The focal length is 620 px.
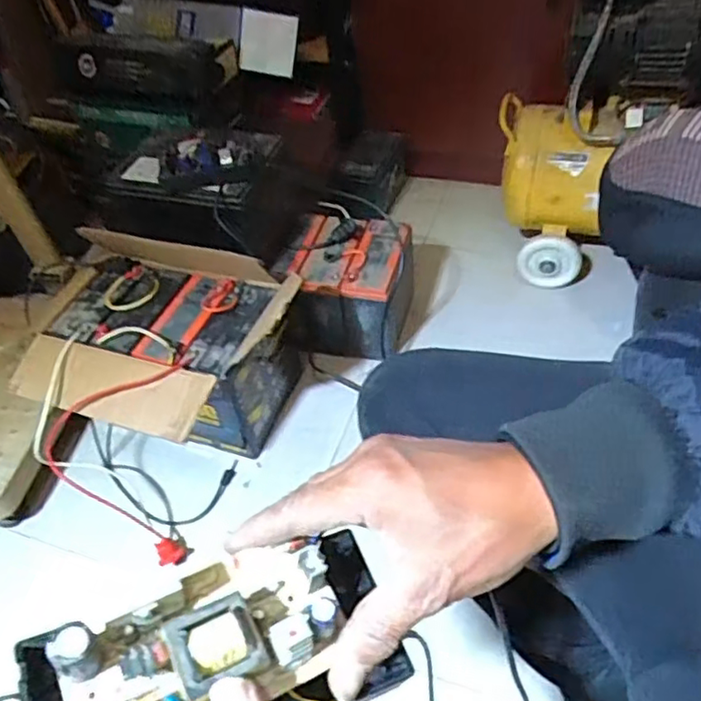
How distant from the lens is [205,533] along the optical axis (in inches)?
35.21

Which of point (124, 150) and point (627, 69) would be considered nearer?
point (627, 69)

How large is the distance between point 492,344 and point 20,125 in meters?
1.082

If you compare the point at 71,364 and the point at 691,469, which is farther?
the point at 71,364

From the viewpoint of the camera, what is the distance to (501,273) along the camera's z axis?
1.246 meters

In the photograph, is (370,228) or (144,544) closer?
(144,544)

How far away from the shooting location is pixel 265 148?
95.7cm

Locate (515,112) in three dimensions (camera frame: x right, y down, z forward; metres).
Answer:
(0.288, -0.415, 1.100)

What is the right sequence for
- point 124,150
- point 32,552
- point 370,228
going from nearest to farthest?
point 32,552 → point 370,228 → point 124,150

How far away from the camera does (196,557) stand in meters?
0.876

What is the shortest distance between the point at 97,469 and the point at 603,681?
0.702m

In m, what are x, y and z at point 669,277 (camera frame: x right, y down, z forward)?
(0.418, -0.095, 0.820)

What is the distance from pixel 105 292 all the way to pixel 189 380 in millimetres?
244

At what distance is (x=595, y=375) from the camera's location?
51.3 cm

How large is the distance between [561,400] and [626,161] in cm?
47.9

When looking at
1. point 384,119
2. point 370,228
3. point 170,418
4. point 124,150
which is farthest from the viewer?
point 384,119

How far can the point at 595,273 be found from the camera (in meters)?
1.117

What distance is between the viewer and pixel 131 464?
983 mm

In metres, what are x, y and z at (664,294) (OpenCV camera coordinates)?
(0.429, -0.077, 0.854)

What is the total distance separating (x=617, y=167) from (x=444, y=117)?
0.571 meters

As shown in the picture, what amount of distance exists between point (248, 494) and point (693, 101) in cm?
91.6

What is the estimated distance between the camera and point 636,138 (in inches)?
33.49

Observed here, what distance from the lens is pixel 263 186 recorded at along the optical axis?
0.902 metres
